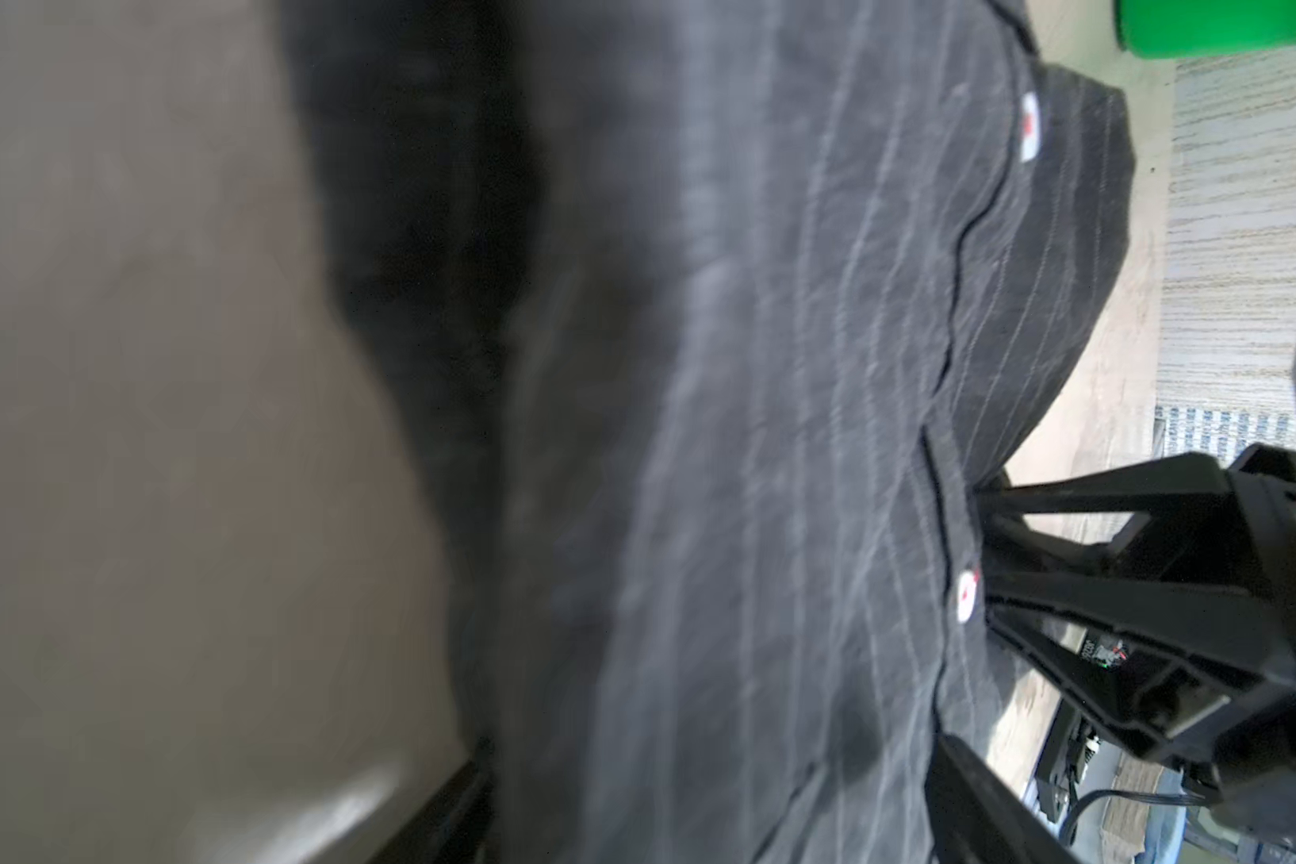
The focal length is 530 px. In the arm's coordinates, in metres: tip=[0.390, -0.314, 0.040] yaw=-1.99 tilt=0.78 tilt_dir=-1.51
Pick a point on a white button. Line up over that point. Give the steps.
White button: pixel (968, 580)
Where the gripper would land: (629, 695)
Offset right in the image ≈ 0.090 m
Offset up in the image ≈ 0.012 m
Image right, in the arm's axes = (cos(yaw), sin(yaw)) = (cos(-1.99), sin(-1.99)) = (-0.407, -0.913)
Image up, in the arm's axes = (-sin(yaw), cos(yaw)) = (0.913, -0.407)
Move = offset right × image right + offset up × image up = 0.090 × (-0.407, -0.913) + 0.012 × (0.913, -0.407) = (-0.026, -0.087) m
New position = tip + move = (0.390, -0.314) + (-0.026, -0.087) = (0.364, -0.401) m
Distance to move = √((-0.026)² + (-0.087)²) = 0.091 m
Lined up to begin with (within 0.02 m)? 0.091 ≥ 0.02, so no
